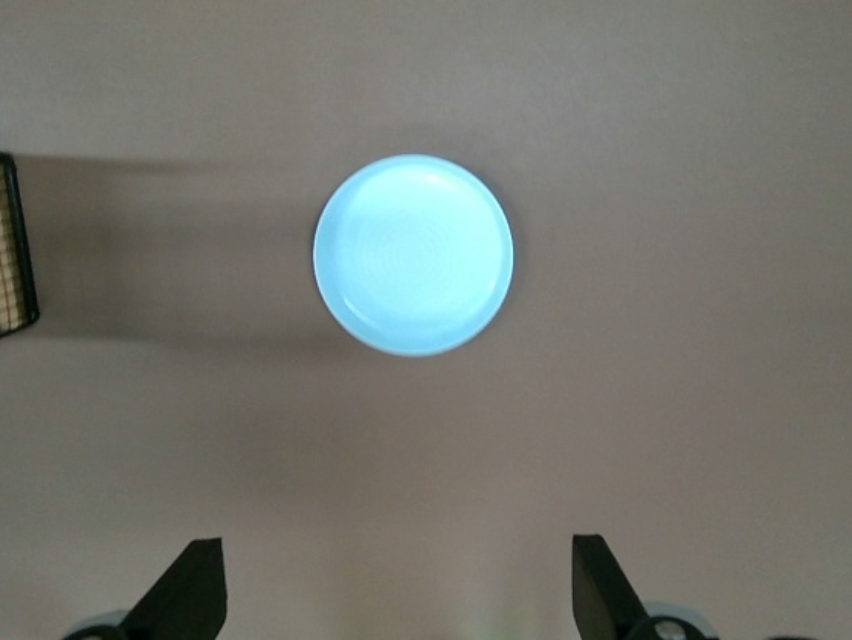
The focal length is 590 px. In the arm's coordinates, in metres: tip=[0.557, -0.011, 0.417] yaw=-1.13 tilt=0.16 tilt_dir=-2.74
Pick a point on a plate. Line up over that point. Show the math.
Plate: pixel (414, 254)
Spot straight below the gripper: (423, 275)
Error right in the image ≈ -0.008 m
Error up in the image ≈ 0.020 m
Image right, in the arm's axes = (cos(yaw), sin(yaw)) = (cos(-1.13), sin(-1.13)) = (0.427, -0.904)
Image up, in the arm's axes = (-sin(yaw), cos(yaw)) = (0.904, 0.427)
Move = error right × image right + error up × image up = -0.008 × (0.427, -0.904) + 0.020 × (0.904, 0.427) = (0.015, 0.016) m
Goal = tip + move = (0.557, -0.011) + (0.015, 0.016) = (0.572, 0.005) m
Length of the move = √(0.015² + 0.016²) = 0.022 m
Lined up to begin with (within 0.02 m)? 0.022 ≥ 0.02, so no
